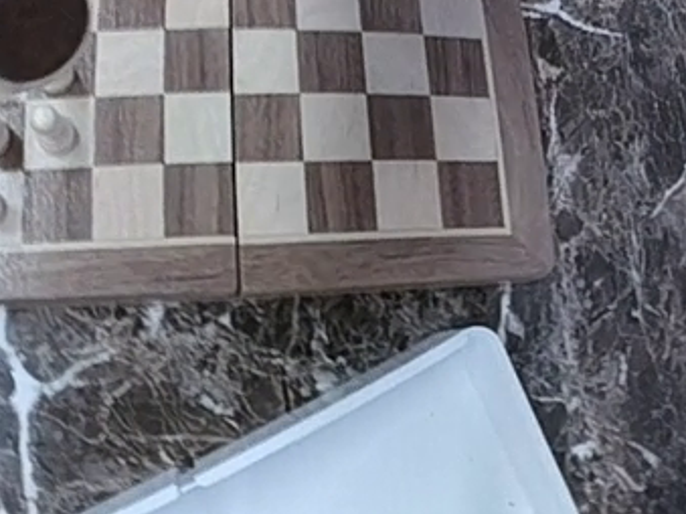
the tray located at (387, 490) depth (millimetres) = 300
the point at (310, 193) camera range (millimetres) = 287
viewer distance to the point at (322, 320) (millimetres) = 307
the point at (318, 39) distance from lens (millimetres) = 297
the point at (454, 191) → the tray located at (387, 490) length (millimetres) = 137
